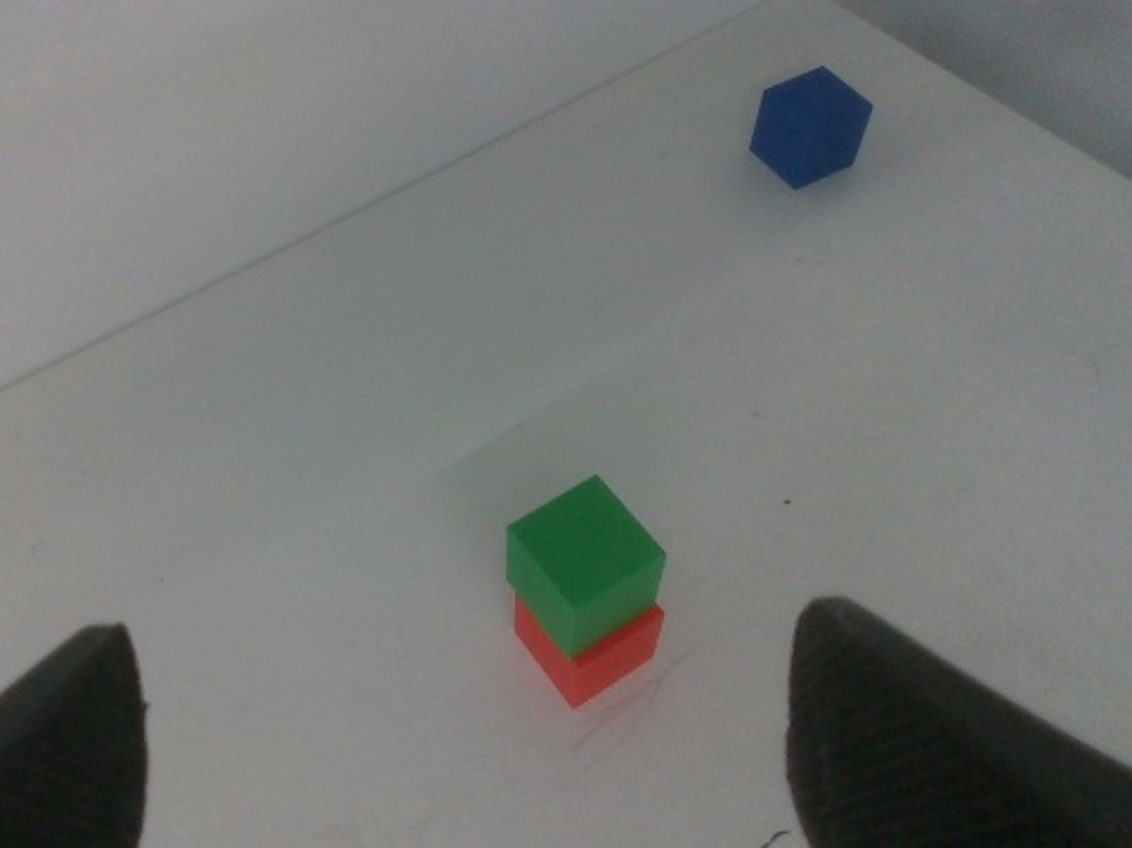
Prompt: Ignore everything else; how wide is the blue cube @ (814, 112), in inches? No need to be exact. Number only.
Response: 3

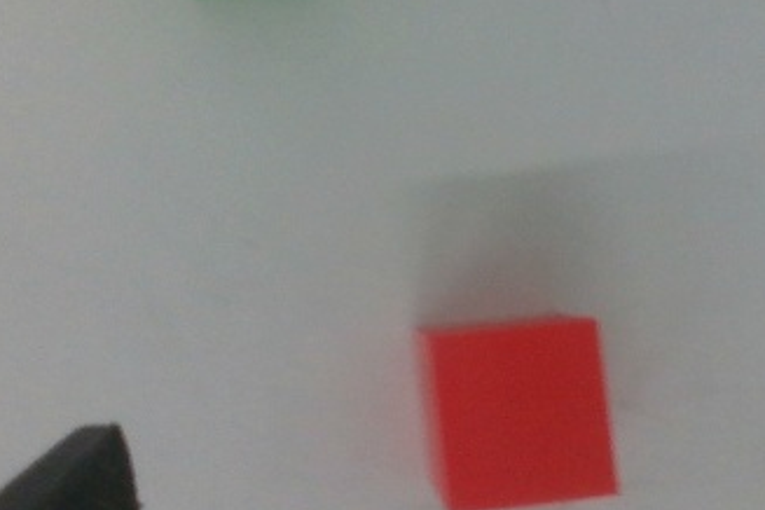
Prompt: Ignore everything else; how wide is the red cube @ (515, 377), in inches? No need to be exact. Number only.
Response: 2

